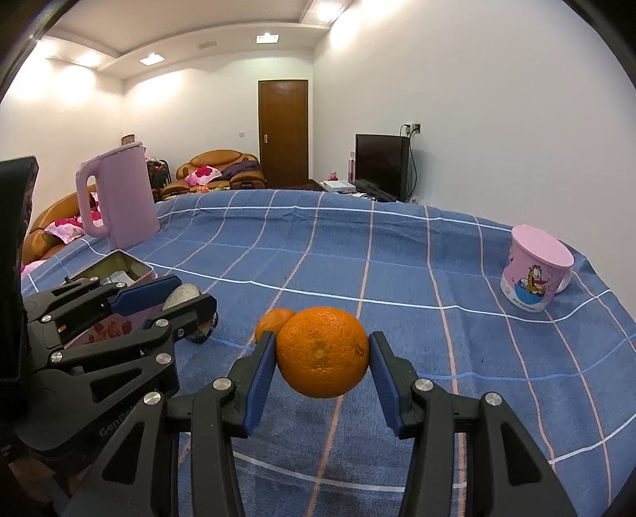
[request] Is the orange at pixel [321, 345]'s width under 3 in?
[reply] yes
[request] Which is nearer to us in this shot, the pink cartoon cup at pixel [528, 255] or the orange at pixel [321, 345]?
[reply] orange
